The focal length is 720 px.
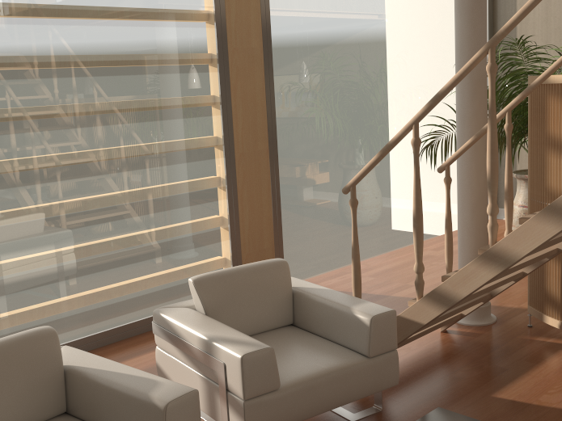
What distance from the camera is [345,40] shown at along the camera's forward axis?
20.7 feet

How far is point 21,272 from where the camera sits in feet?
14.4

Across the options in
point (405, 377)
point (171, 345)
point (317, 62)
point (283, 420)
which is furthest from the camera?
point (317, 62)

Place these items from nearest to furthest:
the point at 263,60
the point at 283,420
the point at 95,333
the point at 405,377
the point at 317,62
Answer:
the point at 283,420
the point at 405,377
the point at 95,333
the point at 263,60
the point at 317,62

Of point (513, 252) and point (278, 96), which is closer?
point (513, 252)

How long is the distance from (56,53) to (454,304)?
9.22ft

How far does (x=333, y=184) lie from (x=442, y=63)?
204 cm

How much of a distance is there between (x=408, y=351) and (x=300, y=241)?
6.22 feet

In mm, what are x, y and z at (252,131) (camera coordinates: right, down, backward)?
(-222, -622, -5617)

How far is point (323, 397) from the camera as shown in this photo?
325 centimetres

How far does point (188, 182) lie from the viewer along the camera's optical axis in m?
5.22

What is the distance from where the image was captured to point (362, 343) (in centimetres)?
342

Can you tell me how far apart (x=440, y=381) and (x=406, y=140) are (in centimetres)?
351

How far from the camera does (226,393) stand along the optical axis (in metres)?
3.13

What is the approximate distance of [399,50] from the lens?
22.5ft

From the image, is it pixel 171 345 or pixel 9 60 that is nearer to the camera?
pixel 171 345

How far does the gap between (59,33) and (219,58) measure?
1277 millimetres

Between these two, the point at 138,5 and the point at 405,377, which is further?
the point at 138,5

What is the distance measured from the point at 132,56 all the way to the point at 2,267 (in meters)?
1.61

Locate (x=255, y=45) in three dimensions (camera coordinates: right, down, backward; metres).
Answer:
(-0.20, -1.28, -5.56)

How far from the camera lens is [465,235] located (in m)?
4.79

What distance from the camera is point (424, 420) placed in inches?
115

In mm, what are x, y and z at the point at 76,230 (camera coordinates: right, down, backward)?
(-1320, 130, -4634)
